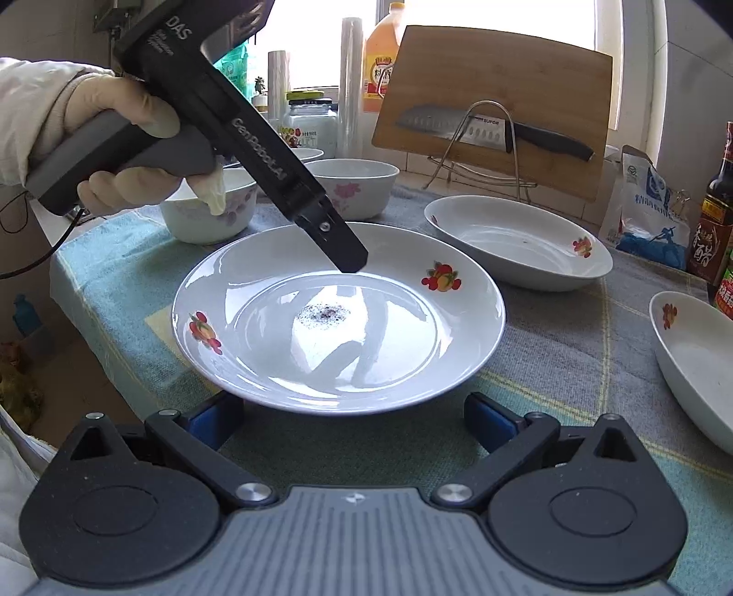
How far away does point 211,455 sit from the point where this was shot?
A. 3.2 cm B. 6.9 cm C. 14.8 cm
B. 6.9 cm
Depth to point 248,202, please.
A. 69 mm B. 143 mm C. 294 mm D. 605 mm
C. 294 mm
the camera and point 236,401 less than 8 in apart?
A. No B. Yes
B. Yes
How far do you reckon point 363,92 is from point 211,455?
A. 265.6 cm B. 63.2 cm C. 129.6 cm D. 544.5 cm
B. 63.2 cm
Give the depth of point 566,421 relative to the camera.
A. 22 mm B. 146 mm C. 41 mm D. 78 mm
B. 146 mm
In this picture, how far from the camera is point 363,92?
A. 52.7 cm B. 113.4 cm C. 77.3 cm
A. 52.7 cm
